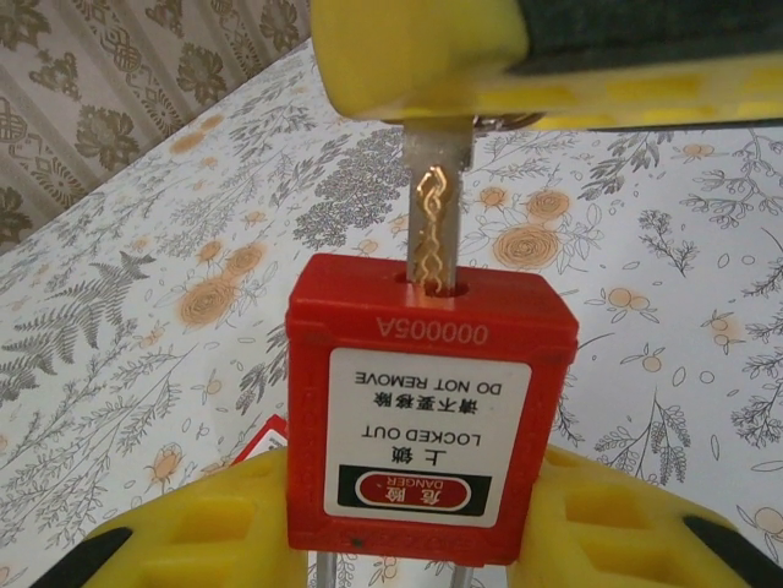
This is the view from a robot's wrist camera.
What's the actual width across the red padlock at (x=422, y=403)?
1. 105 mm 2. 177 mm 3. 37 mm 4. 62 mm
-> 3. 37 mm
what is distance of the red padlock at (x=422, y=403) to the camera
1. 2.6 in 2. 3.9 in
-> 1. 2.6 in
